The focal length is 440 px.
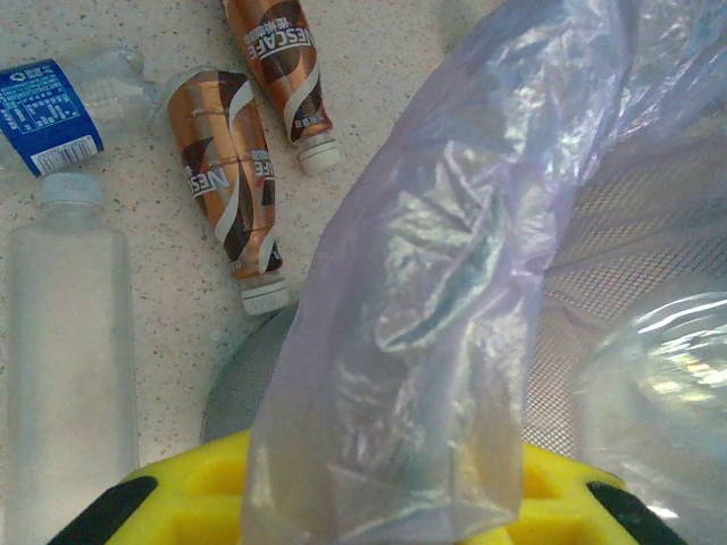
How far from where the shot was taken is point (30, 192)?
0.28 metres

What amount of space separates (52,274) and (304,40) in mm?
235

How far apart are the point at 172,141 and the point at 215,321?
0.14 meters

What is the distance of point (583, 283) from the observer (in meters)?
0.24

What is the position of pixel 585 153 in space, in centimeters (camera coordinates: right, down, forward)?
(4.1, -2.2, 8.1)

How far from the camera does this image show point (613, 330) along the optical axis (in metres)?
0.25

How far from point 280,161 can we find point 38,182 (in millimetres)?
165

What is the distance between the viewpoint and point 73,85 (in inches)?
9.61

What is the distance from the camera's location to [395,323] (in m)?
0.06

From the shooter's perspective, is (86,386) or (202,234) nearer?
(86,386)

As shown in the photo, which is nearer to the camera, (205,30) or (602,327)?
(602,327)

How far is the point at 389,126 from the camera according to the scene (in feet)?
1.38

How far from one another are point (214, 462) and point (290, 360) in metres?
0.02

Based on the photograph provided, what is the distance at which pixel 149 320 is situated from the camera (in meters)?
0.29

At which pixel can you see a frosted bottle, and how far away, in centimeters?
(68, 363), 26.7 centimeters

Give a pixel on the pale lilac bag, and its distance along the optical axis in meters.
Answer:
(454,285), 0.063 meters

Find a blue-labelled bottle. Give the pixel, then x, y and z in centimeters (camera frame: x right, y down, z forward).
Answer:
(46, 108), at (-17.2, -8.8, 23.7)

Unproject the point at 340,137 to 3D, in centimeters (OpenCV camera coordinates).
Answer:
(-2.1, -11.9, 39.2)

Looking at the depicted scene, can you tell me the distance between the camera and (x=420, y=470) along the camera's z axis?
0.05 m
